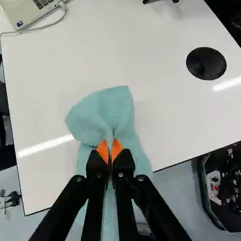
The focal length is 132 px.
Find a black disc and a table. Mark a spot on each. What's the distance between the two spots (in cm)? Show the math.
Black disc: pixel (207, 63), depth ≈ 30.7 cm
Table: pixel (165, 128), depth ≈ 28.7 cm
Gap across the image ≈ 18.8 cm
Depth gap = 30.7 − 28.7 = 2.0 cm
Total distance = √(gap across the image² + depth gap²) = √(18.8² + 2.0²) = 18.9 cm
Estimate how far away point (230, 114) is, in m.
0.277
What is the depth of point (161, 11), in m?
0.359
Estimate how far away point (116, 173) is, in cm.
13.2
